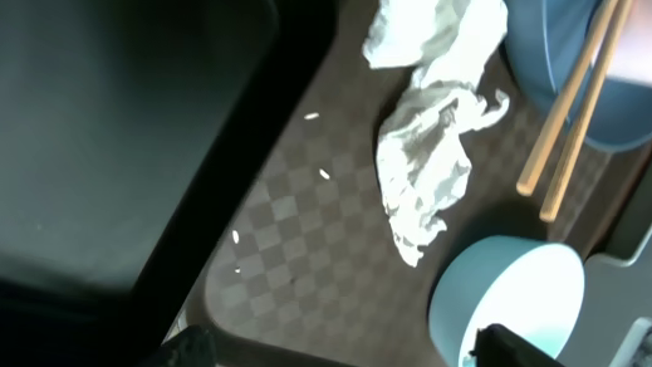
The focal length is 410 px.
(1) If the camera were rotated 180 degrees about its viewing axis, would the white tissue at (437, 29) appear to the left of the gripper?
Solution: Yes.
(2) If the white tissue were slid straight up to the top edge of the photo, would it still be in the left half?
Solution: No.
